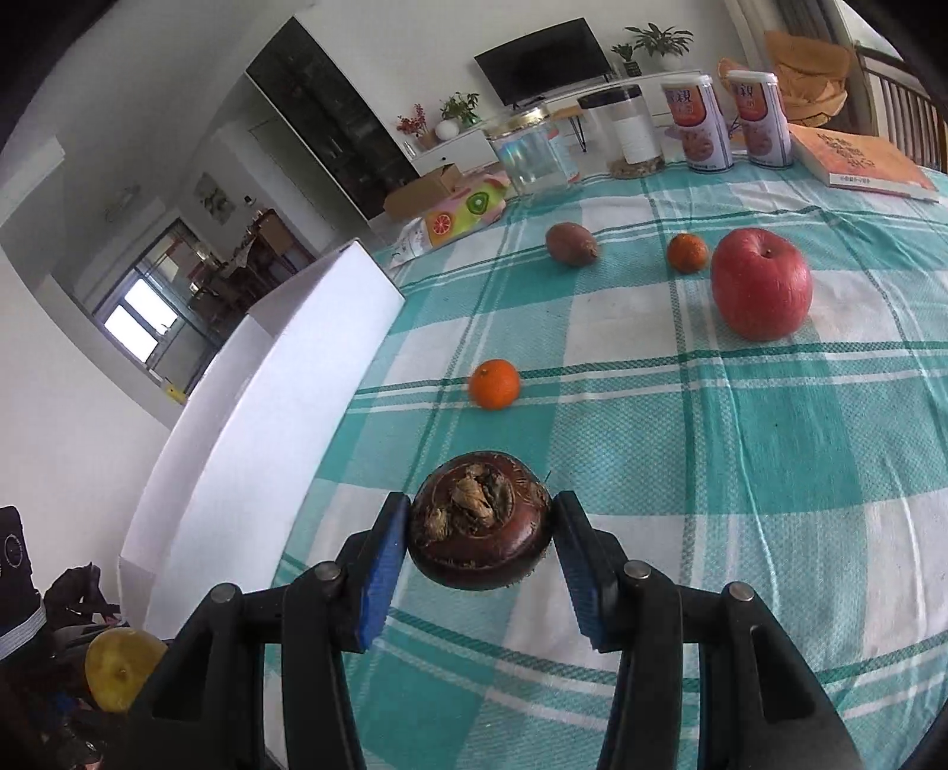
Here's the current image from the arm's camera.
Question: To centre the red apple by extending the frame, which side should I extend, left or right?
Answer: right

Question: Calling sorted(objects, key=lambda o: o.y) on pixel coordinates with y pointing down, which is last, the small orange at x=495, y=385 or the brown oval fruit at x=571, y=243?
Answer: the small orange

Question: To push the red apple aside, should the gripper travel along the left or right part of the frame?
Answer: right

